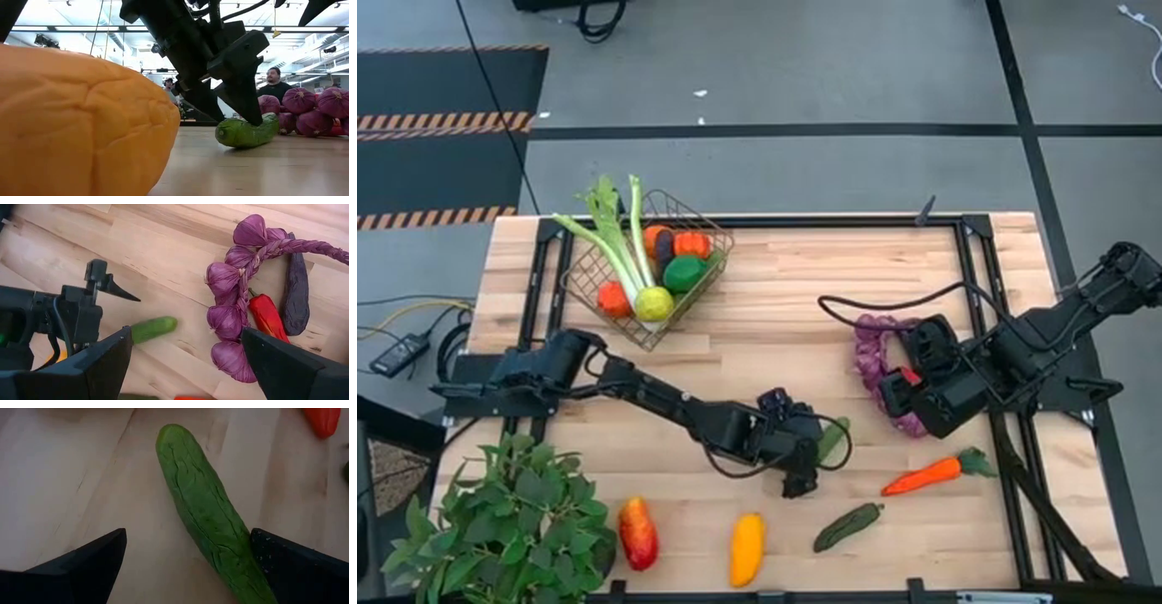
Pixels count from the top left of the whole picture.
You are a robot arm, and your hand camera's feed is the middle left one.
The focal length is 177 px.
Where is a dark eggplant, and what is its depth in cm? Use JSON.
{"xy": [297, 297], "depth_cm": 26.4}
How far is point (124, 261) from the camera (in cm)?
38.0
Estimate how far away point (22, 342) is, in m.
0.180
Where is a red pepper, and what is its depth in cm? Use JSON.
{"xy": [267, 315], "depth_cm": 26.7}
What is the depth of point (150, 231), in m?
0.370
